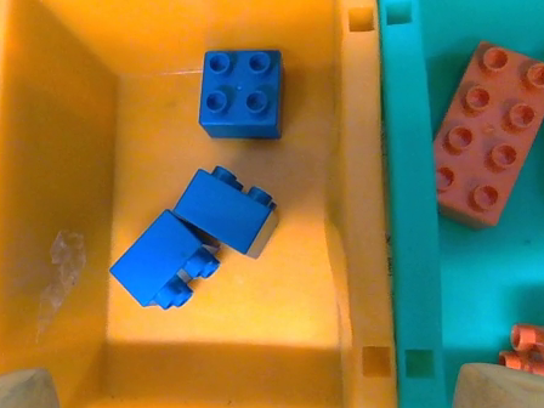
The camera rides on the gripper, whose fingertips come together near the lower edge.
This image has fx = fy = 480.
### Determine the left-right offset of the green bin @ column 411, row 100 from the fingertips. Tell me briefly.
Approximately 0.040 metres right.

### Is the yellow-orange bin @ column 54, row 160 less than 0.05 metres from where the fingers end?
nope

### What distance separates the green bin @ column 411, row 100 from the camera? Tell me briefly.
Looks like 0.121 metres.

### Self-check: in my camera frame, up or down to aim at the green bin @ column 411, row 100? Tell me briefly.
Up from the camera's view.

